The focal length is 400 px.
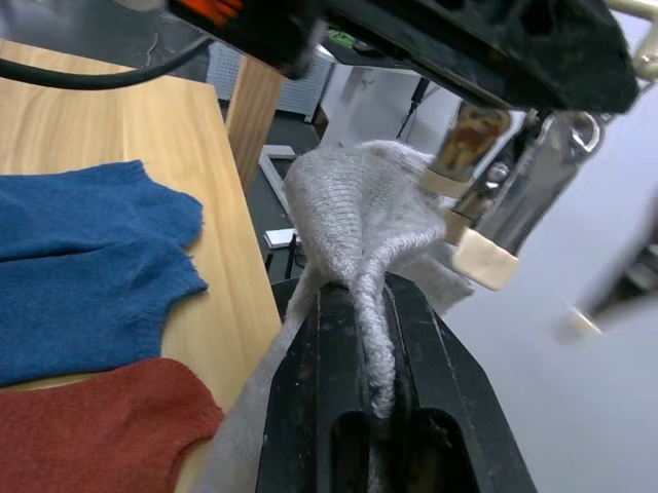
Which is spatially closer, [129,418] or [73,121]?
[129,418]

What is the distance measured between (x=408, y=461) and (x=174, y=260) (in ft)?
0.881

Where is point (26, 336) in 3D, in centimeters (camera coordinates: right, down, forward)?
(-17.1, 5.2, 22.2)

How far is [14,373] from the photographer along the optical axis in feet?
0.676

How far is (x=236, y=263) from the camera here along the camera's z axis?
34.0cm

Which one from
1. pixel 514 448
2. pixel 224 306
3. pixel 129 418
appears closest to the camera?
pixel 514 448

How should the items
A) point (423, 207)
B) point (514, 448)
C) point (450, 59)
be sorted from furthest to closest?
point (423, 207), point (450, 59), point (514, 448)

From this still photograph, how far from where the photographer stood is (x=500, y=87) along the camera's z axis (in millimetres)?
82

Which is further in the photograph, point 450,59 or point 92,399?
point 92,399

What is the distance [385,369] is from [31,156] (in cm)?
38.8

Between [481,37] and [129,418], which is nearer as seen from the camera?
[481,37]

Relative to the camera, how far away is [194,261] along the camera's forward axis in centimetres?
31.9

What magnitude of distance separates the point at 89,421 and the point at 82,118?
30.9 centimetres

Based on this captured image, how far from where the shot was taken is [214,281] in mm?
315

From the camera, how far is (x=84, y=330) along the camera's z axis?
0.777 ft

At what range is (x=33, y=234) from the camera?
267 millimetres

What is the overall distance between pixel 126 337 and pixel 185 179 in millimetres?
189

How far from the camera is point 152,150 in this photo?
0.399 metres

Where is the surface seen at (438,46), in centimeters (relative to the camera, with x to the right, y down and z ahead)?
(2.0, -3.7, 7.5)

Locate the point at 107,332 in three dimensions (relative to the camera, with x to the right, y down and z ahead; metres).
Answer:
(-0.135, 0.053, 0.239)

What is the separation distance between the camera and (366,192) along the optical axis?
0.343 feet

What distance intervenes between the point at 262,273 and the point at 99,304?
0.417ft

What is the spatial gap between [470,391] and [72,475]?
217mm
